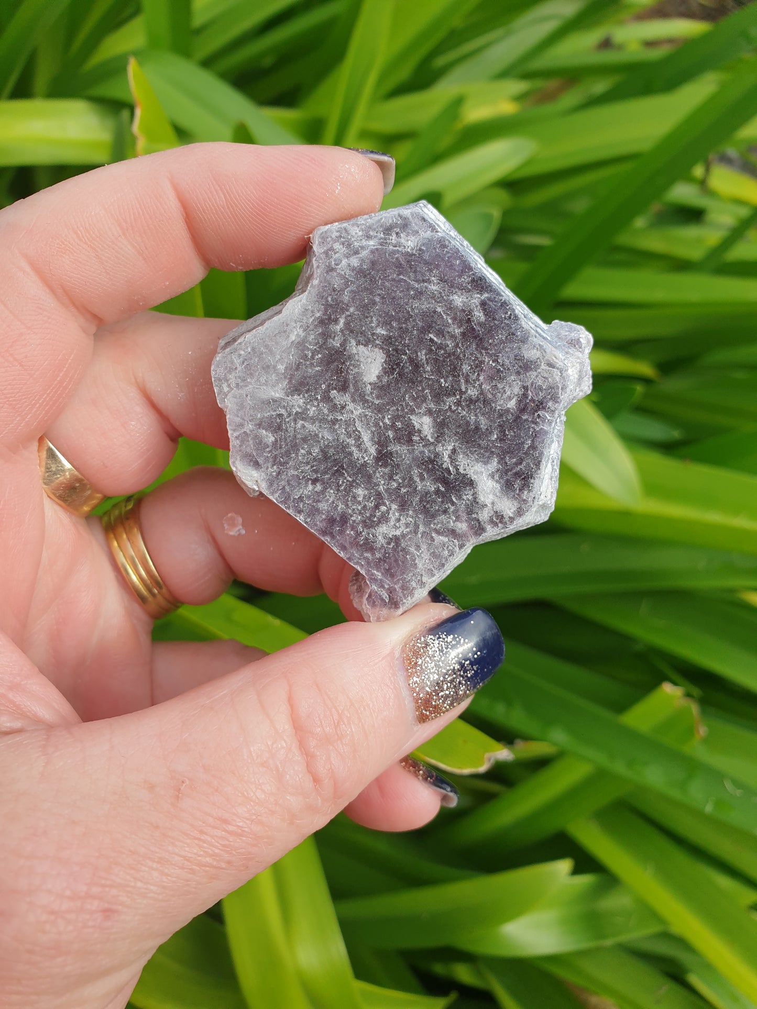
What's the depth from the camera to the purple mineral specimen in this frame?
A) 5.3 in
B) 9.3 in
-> A)
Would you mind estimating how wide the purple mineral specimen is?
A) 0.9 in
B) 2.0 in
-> B)
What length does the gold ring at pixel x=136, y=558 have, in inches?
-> 0.8 in
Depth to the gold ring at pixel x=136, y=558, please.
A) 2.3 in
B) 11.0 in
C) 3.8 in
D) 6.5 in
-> D)
